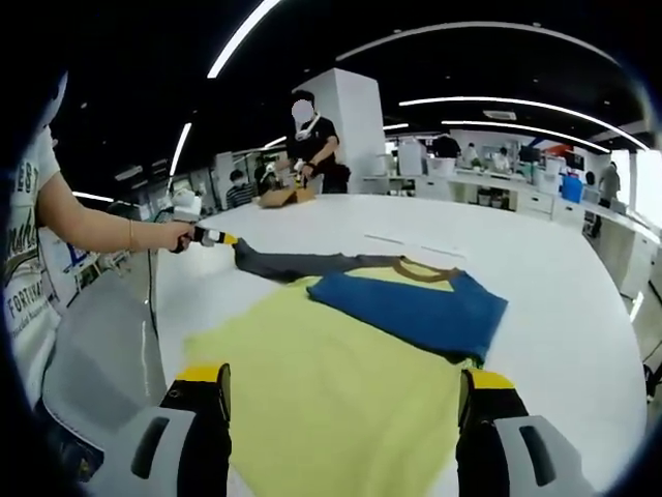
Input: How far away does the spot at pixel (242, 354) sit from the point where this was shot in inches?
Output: 10.2 inches.
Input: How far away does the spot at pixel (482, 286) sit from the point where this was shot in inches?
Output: 12.8 inches.
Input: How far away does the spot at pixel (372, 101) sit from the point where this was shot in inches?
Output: 105.1 inches.
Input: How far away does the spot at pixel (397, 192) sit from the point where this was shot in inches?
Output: 107.9 inches.
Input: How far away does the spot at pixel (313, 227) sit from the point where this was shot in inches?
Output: 30.4 inches.
